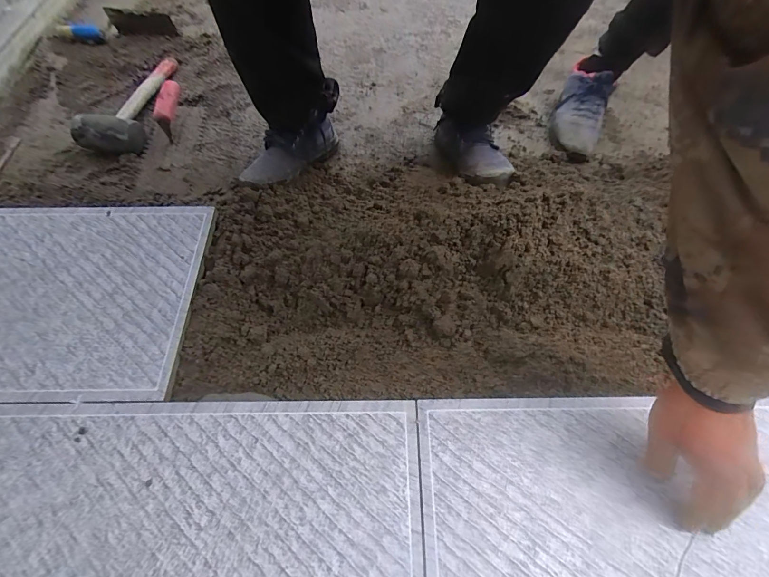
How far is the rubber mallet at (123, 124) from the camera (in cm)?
84.3
